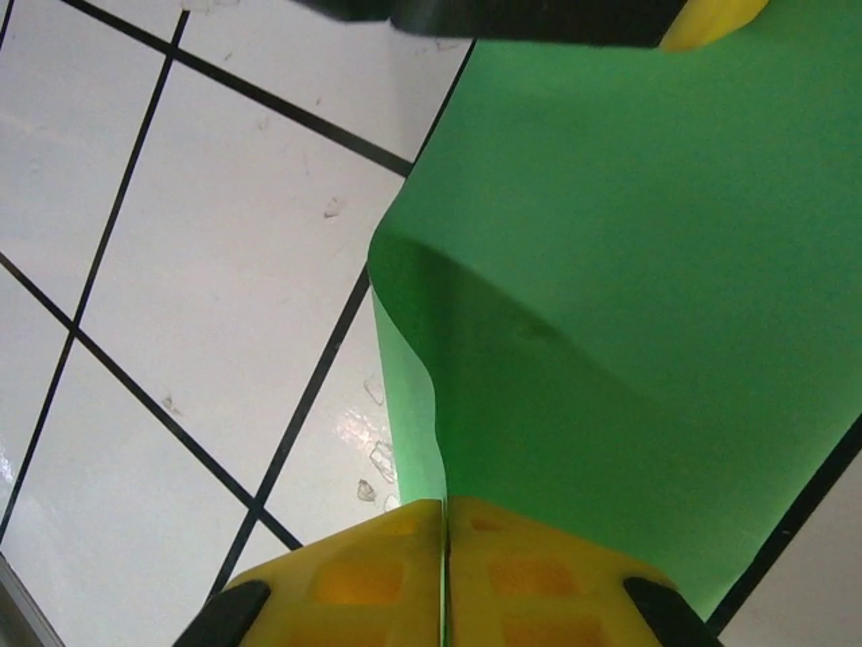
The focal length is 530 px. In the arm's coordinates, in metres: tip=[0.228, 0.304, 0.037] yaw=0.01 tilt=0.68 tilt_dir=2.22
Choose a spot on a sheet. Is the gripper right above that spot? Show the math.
Sheet: at (633, 270)
Spot straight below the gripper: (492, 493)
Offset right in the image ~ 0.030 m
Offset up in the image ~ 0.046 m
Image right, in the arm's axes = (cos(yaw), sin(yaw)) = (cos(0.01), sin(0.01)) = (1.000, 0.010)
Image up, in the arm's axes = (-sin(yaw), cos(yaw)) = (-0.010, 1.000)
Move = offset right * image right + offset up * image up = 0.030 * (1.000, 0.010) + 0.046 * (-0.010, 1.000) = (0.030, 0.046) m
New position = tip + move = (0.228, 0.304) + (0.030, 0.046) = (0.258, 0.350) m
Distance to move = sqrt(0.030**2 + 0.046**2) = 0.055 m
Lined up (within 0.02 m)? 0.055 >= 0.02, so no
